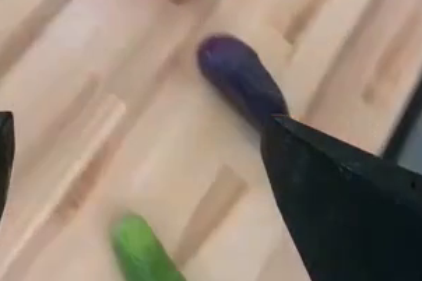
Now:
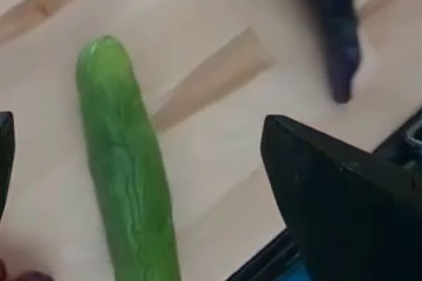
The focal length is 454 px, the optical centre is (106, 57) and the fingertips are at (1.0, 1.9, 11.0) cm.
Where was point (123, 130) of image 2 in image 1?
out of view
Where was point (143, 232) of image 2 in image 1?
out of view
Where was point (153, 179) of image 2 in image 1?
out of view
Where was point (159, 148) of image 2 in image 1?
out of view
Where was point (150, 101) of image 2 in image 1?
[170, 247]
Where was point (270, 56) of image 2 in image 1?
[244, 182]
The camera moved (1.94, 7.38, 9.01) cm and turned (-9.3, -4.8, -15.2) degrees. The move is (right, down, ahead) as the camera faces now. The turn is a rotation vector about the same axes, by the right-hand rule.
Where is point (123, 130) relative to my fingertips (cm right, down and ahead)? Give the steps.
Match in image 1: out of view, so can't triangulate
Depth ≈ 24.1 cm
Right of the camera = (x − centre x) × depth / focal length = (123 − 106) × 24.1 / 454 = 0.9 cm
Down from the camera = (y − centre y) × depth / focal length = (130 − 57) × 24.1 / 454 = 3.9 cm
Offset = (right, down, depth) − fingertips = (0.9, 3.9, 24.1) − (1.0, 1.9, 11.0) = (-0.1, 2.0, 13.1) cm
If I closed now, would that point be between the fingertips? no
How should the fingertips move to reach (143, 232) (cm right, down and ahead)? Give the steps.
Match in image 1: out of view, so can't triangulate
Depth ≈ 24.7 cm
Right of the camera = (x − centre x) × depth / focal length = (143 − 106) × 24.7 / 454 = 2.0 cm
Down from the camera = (y − centre y) × depth / focal length = (232 − 57) × 24.7 / 454 = 9.5 cm
Offset = (right, down, depth) − fingertips = (2.0, 9.5, 24.7) − (1.0, 1.9, 11.0) = (1.0, 7.6, 13.7) cm
If I closed now, would that point be between the fingertips? no
